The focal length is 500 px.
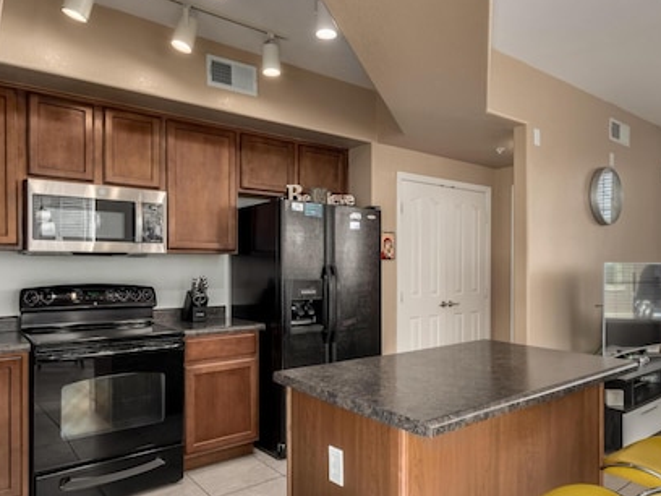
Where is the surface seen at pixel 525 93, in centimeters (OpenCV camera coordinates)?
(144, -113, 373)

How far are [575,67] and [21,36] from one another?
3600 mm

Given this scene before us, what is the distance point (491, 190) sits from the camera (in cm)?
531

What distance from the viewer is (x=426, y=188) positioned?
15.3 feet

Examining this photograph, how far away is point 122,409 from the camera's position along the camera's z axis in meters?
2.89

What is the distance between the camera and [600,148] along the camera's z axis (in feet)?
14.6

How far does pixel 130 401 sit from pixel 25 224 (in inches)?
45.6

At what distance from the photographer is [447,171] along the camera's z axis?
16.0 ft

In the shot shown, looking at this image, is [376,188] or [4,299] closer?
[4,299]

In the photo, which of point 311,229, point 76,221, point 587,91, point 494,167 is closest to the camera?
point 76,221

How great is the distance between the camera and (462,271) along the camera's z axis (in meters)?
4.99

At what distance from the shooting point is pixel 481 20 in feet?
8.41

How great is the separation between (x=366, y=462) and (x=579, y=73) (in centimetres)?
360

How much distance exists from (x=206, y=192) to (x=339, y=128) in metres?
1.15

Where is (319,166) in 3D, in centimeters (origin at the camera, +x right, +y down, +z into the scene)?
(-8, -67, 421)

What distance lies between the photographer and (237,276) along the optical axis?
154 inches

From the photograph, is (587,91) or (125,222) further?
(587,91)

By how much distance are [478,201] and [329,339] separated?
2.47 meters

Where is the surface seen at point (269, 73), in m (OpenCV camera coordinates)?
(-0.37, -1.06, 3.16)

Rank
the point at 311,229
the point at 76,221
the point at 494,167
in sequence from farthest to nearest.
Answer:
the point at 494,167 → the point at 311,229 → the point at 76,221

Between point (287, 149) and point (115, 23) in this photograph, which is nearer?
point (115, 23)

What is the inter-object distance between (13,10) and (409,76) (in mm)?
2177

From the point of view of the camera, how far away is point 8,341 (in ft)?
9.01
